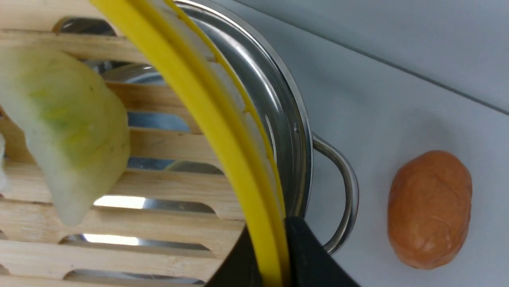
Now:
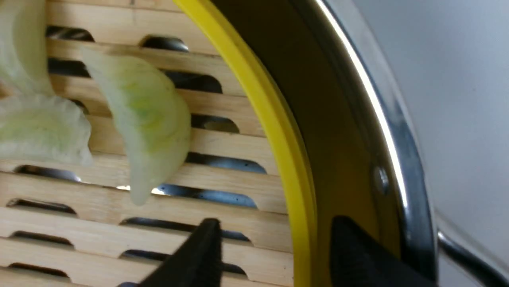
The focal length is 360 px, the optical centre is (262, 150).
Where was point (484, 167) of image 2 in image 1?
[352, 143]
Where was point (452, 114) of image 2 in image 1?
[337, 118]
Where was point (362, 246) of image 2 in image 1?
on the gripper
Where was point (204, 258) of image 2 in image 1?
on the gripper
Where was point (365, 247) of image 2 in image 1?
on the gripper
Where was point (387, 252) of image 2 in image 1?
on the gripper
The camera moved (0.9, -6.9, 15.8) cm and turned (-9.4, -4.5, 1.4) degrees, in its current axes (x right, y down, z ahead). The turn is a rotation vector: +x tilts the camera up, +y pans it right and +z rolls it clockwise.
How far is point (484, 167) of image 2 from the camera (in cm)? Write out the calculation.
In image 1: (352, 143)
Lens distortion: small
With the camera's turn undone = (352, 143) rotated by (9.4, 4.5, -1.4) degrees = (384, 80)
Disparity in x = 384 − 484 = -100 px
Pixels from centre = 384 − 262 = 122 px
Depth = (focal length × move right − pixels from centre × move ahead) ÷ disparity = (360 × 0.9 − 122 × 15.8) ÷ (-100) = (324 − 1927.6) ÷ (-100) = -1603.6 ÷ (-100) = 16.0 cm
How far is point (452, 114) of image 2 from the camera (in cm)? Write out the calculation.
In image 1: (337, 118)
Lens distortion: small
With the camera's turn undone = (337, 118) rotated by (9.4, 4.5, -1.4) degrees = (368, 53)
Disparity in x = 368 − 452 = -84 px
Pixels from centre = 368 − 262 = 106 px
Depth = (focal length × move right − pixels from centre × move ahead) ÷ disparity = (360 × 0.9 − 106 × 15.8) ÷ (-84) = (324 − 1674.8) ÷ (-84) = -1350.8 ÷ (-84) = 16.1 cm
